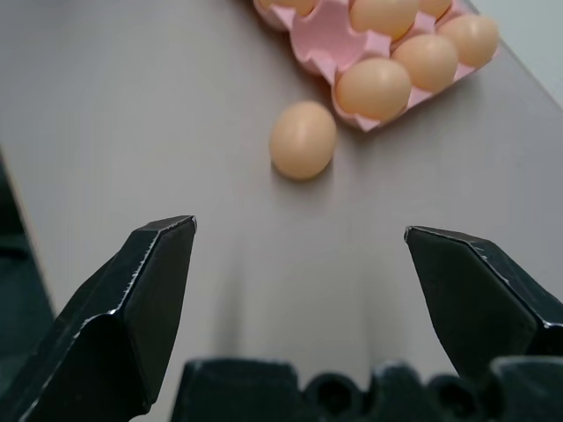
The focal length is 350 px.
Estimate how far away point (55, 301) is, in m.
0.173
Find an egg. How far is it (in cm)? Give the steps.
Location: (303, 132)
Endpoints: (303, 102), (303, 179)
Apparent span = 179 - 102 = 77 px
True span: about 4.7 cm
Distance from the camera = focal length * true span / apparent span = 350 * 4.7 / 77 = 21.4 cm
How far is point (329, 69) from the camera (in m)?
0.228
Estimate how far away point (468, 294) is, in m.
0.073
